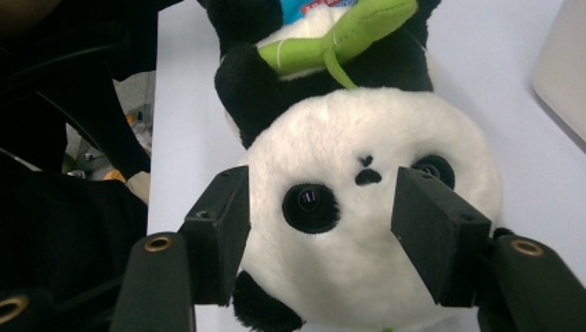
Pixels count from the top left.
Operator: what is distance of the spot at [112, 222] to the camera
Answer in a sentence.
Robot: From where the picture was taken, the spot at [112, 222] is about 0.332 m away.
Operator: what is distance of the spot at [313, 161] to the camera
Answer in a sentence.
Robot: From where the picture was taken, the spot at [313, 161] is about 0.123 m away.
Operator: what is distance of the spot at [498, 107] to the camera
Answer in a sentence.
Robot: From where the picture was taken, the spot at [498, 107] is about 0.248 m away.
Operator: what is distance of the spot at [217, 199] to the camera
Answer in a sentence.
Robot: From where the picture was taken, the spot at [217, 199] is about 0.079 m away.
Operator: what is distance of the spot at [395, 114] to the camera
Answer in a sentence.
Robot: From where the picture was taken, the spot at [395, 114] is about 0.121 m away.
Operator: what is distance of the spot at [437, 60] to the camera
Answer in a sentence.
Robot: From where the picture was taken, the spot at [437, 60] is about 0.295 m away.
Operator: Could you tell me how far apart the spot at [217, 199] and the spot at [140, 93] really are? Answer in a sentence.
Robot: From the spot at [217, 199] to the spot at [140, 93] it is 1.738 m.
